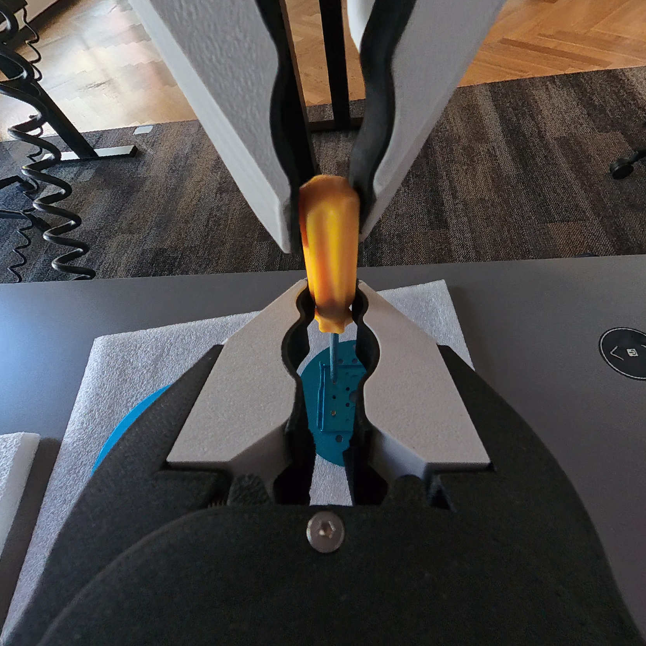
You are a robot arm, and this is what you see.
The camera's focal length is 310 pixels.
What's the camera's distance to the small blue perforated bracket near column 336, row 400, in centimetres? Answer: The depth is 20.1 cm.
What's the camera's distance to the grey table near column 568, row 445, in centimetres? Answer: The depth is 17.1 cm.
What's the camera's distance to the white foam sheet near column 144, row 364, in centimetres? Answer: The depth is 24.3 cm.
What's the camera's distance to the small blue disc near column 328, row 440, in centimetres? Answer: The depth is 19.1 cm.
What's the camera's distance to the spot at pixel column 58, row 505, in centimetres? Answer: The depth is 20.5 cm.
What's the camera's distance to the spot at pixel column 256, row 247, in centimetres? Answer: The depth is 125.7 cm.
